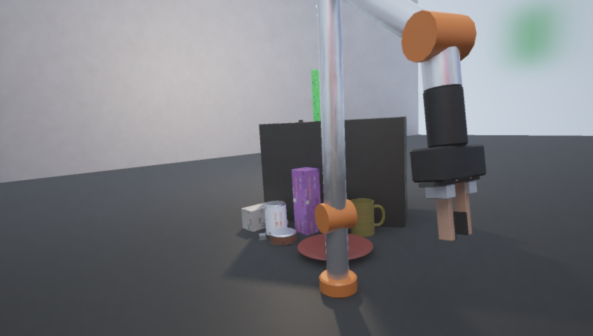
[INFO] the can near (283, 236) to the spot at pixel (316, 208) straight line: 34 cm.
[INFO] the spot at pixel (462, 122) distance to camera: 45 cm.
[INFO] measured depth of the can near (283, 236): 107 cm.
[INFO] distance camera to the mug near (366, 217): 111 cm.
